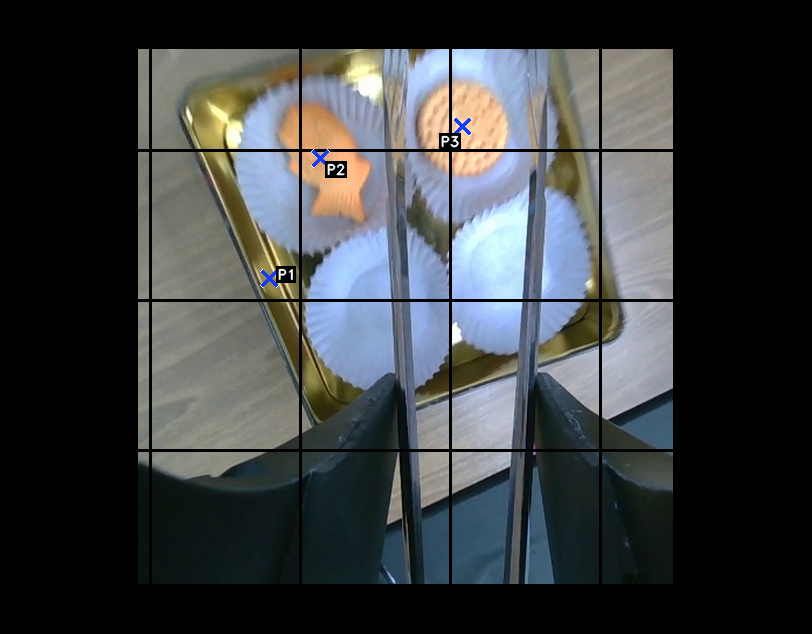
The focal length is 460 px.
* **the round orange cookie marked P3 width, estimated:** 4.8 centimetres
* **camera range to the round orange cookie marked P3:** 24.2 centimetres
